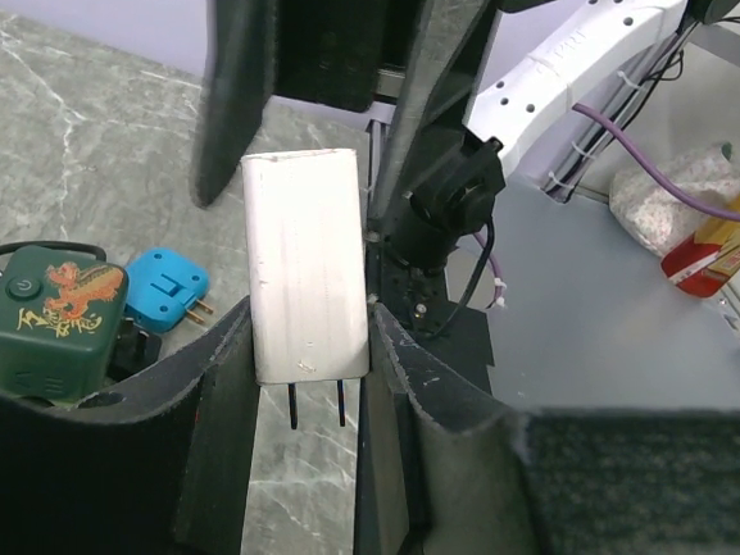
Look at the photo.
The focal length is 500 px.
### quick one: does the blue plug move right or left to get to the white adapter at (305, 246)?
right

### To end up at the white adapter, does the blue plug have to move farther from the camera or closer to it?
closer

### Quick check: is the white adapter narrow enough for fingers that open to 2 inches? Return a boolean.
True

